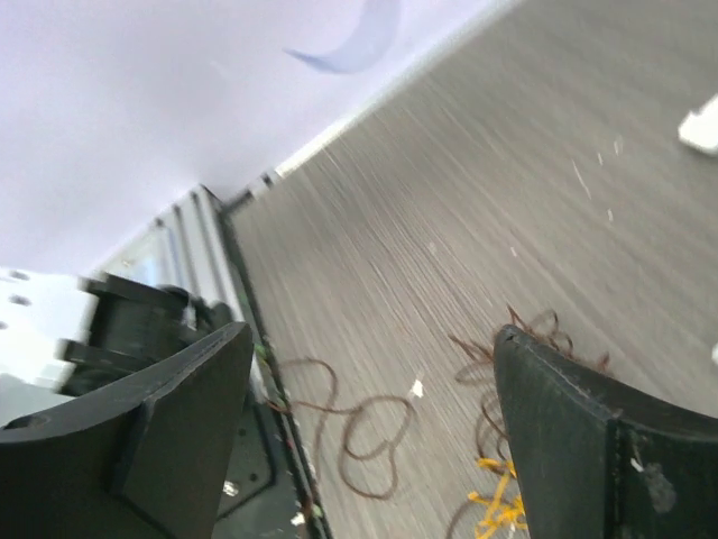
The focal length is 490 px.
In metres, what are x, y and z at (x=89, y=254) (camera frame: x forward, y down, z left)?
(0.649, -0.020, 0.354)

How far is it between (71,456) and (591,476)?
0.262 ft

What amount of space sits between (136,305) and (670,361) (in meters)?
0.34

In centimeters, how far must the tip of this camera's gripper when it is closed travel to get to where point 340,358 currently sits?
25.6

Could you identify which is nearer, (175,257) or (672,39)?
(672,39)

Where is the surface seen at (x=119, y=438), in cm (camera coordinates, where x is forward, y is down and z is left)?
(7.6, 2.6, 3.7)

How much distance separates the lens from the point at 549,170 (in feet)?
1.29

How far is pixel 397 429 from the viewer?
1.123 feet

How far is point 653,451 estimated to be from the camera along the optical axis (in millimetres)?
62

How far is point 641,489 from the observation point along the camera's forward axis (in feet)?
0.21

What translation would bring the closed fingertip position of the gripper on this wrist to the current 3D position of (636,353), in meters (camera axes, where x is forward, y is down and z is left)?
(0.141, 0.032, -0.168)

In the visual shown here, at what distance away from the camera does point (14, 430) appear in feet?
0.22

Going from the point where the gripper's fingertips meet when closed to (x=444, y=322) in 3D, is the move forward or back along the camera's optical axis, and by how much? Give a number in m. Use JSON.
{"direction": "forward", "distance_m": 0.218}

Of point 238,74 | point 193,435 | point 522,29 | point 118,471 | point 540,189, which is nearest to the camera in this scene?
point 118,471

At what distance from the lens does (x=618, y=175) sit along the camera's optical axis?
0.36 m

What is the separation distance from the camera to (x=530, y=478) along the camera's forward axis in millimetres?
113

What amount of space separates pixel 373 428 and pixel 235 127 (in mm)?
424

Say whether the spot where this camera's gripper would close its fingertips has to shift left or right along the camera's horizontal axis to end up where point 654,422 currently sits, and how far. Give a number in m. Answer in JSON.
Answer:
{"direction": "right", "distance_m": 0.041}

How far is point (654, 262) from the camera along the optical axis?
313mm

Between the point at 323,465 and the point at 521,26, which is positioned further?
the point at 521,26

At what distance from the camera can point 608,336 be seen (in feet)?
0.99

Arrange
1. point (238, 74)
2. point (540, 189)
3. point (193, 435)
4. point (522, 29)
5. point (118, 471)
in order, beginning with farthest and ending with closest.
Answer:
point (238, 74) > point (522, 29) > point (540, 189) > point (193, 435) > point (118, 471)

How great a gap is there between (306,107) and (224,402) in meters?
0.56

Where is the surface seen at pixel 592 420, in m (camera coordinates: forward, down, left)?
(0.079, 0.025, -0.039)

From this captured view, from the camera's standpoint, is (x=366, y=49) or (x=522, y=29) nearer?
(x=522, y=29)

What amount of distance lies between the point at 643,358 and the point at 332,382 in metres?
0.22
